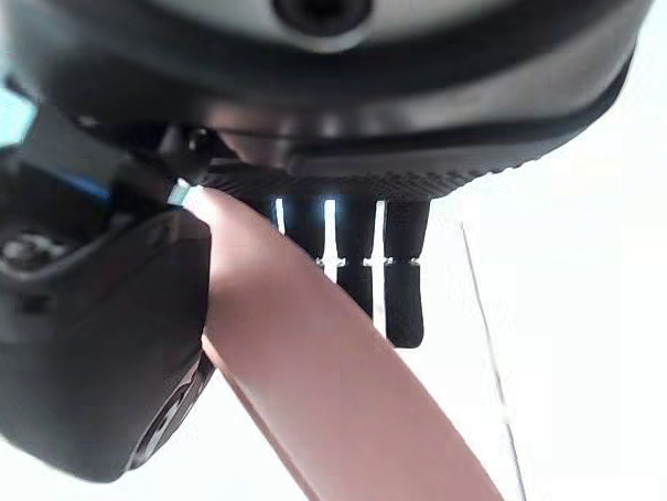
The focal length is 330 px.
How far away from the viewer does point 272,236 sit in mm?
90

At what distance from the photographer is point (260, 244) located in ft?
0.289

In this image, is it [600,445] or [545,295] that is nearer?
[600,445]

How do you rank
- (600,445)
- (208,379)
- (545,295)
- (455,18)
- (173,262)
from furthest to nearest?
(545,295)
(600,445)
(208,379)
(173,262)
(455,18)

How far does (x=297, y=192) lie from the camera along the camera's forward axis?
0.083 m

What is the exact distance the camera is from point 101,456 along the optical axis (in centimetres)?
6.2

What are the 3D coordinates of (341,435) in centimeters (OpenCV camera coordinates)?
(0.2, 4.0, 7.0)

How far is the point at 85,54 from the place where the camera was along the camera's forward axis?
0.143 feet

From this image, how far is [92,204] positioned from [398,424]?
0.070m

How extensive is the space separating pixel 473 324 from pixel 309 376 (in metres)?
0.599

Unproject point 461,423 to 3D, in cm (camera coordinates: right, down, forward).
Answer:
(19.8, 26.8, 50.7)

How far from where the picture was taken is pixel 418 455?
2.77 inches

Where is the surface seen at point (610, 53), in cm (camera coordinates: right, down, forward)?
(4.1, -2.9, 4.9)

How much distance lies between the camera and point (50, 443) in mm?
55

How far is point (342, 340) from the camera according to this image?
77mm

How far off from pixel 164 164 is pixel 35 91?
0.018m

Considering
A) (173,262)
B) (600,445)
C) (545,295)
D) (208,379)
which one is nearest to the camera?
(173,262)

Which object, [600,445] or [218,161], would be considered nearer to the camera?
[218,161]

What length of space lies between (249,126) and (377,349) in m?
0.053

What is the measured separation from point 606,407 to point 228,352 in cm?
38.2

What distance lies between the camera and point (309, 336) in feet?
0.255

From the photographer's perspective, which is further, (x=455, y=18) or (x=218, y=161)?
(x=218, y=161)

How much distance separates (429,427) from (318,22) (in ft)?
0.253
